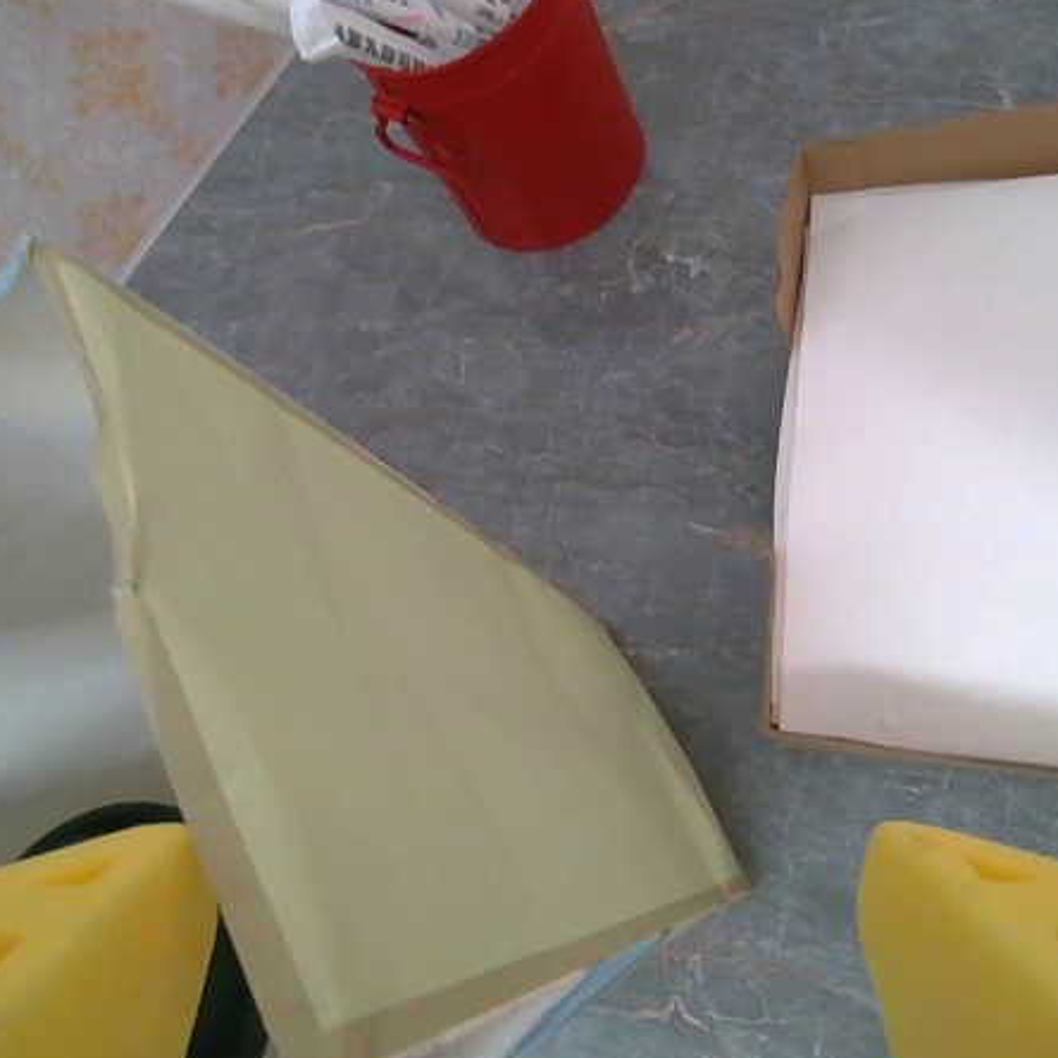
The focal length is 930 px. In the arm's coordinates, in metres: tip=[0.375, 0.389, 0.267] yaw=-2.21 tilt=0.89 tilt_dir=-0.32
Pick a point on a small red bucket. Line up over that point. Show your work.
Small red bucket: pixel (525, 122)
Going straight down, the gripper lands at: (800, 879)
Error right in the picture ≈ -0.066 m
Error up in the picture ≈ 0.270 m
Picture right, in the arm's axes = (cos(yaw), sin(yaw)) = (cos(-2.21), sin(-2.21)) = (-0.597, -0.803)
Picture up, in the arm's axes = (-sin(yaw), cos(yaw)) = (0.803, -0.597)
Move = error right × picture right + error up × picture up = -0.066 × (-0.597, -0.803) + 0.270 × (0.803, -0.597) = (0.256, -0.108) m
New position = tip + move = (0.375, 0.389) + (0.256, -0.108) = (0.631, 0.281) m
Length of the move = √(0.256² + (-0.108)²) = 0.278 m
Already lined up (within 0.02 m)? 0.278 ≥ 0.02, so no
